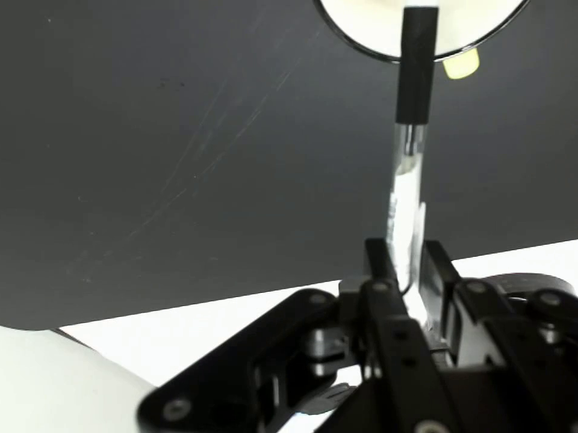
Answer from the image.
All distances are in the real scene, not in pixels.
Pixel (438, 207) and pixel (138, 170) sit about twenty-six centimetres from each other.
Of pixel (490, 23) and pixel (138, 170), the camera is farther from pixel (138, 170).
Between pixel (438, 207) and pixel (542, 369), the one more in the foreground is pixel (542, 369).
